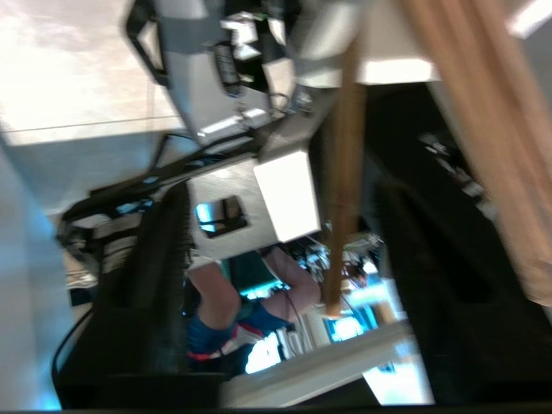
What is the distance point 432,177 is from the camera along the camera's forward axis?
0.294 metres

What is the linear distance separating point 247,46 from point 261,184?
0.294m

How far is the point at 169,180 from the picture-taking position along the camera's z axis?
35.7cm

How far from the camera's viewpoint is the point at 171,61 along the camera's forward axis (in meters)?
0.528

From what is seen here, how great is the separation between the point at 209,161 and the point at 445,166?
20.8cm

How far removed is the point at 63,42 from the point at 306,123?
62.7cm

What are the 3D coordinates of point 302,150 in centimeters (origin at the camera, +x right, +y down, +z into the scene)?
(2.3, -5.2, 34.8)

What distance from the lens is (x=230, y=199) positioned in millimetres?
388

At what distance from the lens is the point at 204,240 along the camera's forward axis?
0.429 m

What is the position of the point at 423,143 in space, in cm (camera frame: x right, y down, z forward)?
(12.2, -5.3, 31.7)

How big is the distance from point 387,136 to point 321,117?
66 mm

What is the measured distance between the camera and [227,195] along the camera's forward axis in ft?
1.263

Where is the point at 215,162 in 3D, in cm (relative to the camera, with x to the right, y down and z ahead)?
(-5.9, -4.3, 35.8)

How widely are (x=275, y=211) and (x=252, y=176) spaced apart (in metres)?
0.055

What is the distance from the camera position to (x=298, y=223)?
1.390 ft

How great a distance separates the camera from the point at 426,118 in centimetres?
33.3

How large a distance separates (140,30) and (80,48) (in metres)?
0.348

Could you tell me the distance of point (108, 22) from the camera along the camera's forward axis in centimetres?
70.5
